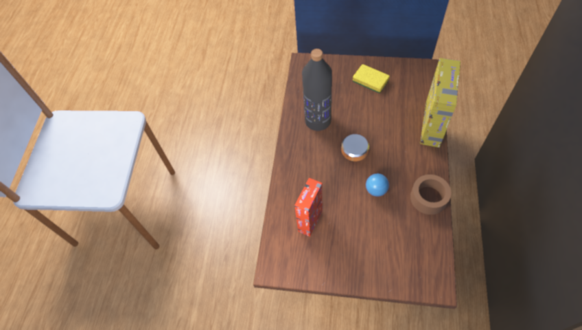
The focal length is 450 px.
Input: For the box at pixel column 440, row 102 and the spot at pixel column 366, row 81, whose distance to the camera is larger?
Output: The spot at pixel column 366, row 81
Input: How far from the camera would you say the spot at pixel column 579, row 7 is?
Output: 4.1 feet
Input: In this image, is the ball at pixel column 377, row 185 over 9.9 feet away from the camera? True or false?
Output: False
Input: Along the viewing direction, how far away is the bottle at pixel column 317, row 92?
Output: 4.3 feet
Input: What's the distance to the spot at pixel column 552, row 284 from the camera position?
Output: 4.2 feet
